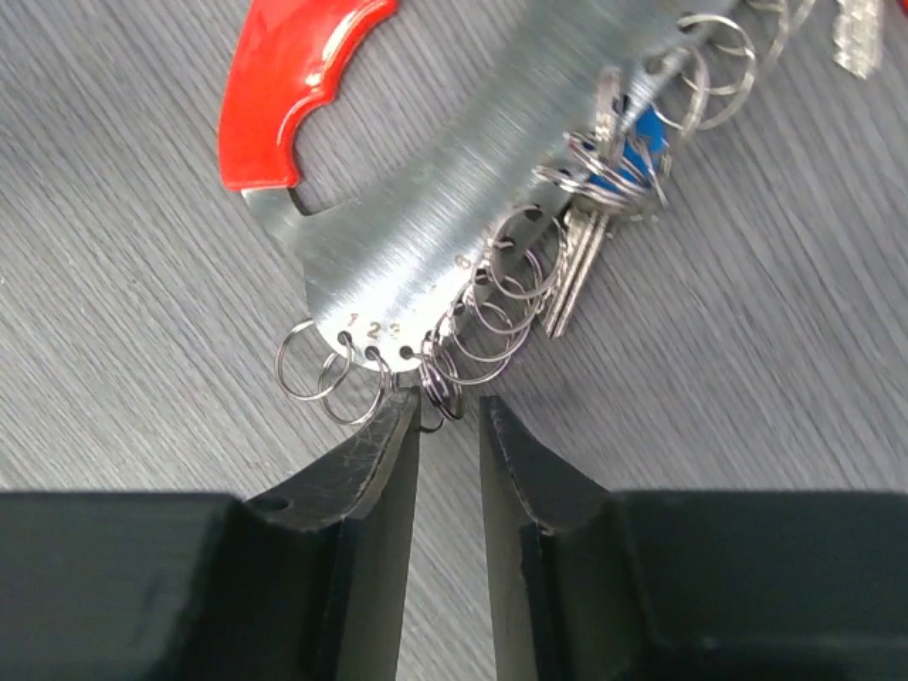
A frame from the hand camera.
> how much left or right till im lined up with the blue tag
(in cm) No need to be exact. Leave out the unit. Use signs: + is right.
+5
> Along the gripper's pointing direction, would the blue tag lie beyond a 8 cm advance?
No
